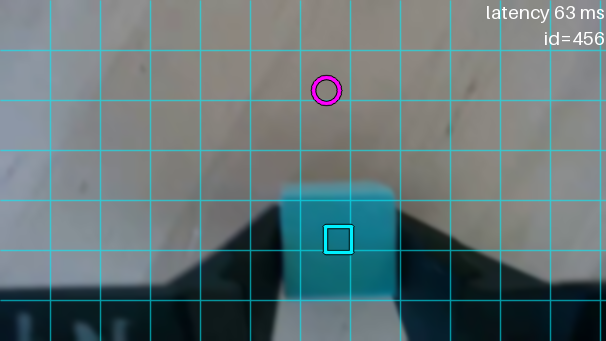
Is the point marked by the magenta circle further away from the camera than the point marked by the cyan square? yep
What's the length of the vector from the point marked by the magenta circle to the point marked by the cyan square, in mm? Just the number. 50
